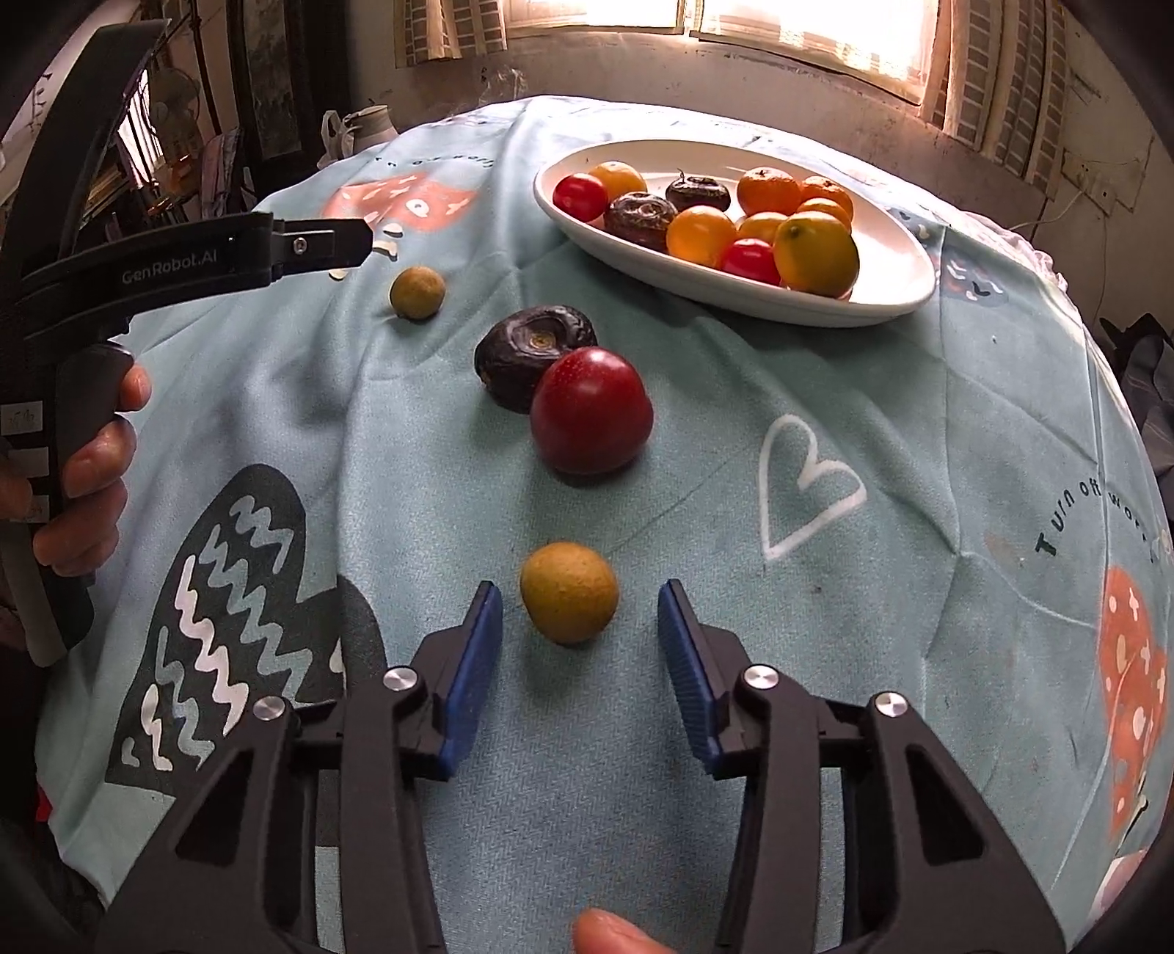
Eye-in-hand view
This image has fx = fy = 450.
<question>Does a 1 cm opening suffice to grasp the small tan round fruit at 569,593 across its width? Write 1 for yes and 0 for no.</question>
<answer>0</answer>
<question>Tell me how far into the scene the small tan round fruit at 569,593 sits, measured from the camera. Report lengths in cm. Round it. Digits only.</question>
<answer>11</answer>
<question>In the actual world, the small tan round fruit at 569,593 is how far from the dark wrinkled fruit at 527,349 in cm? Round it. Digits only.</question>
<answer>9</answer>
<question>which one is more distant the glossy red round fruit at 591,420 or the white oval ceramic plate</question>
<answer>white oval ceramic plate</answer>
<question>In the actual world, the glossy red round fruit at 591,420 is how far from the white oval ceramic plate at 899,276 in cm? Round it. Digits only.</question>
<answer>24</answer>
